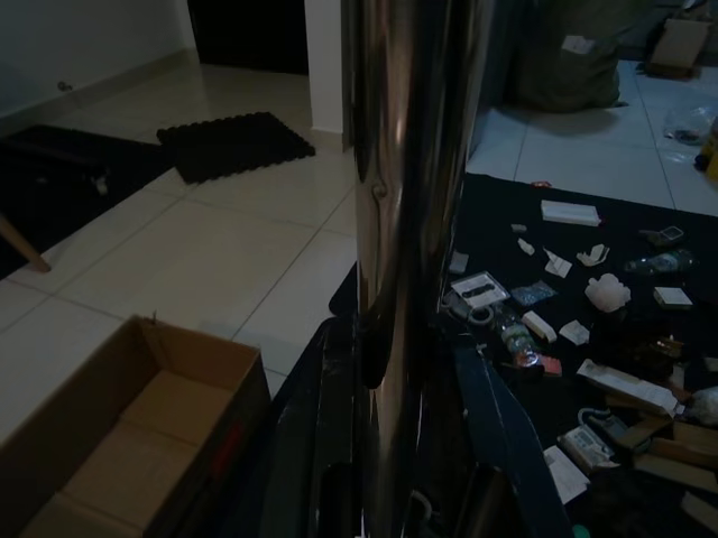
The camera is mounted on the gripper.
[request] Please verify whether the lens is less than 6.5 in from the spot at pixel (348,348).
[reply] yes
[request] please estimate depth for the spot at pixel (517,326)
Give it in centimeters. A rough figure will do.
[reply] approximately 107 cm
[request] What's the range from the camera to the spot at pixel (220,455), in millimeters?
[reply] approximately 755 mm
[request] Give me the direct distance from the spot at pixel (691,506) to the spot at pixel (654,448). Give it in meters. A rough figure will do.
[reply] approximately 0.10 m
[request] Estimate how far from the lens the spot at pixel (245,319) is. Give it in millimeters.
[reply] approximately 1116 mm
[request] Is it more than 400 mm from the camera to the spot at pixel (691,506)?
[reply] yes
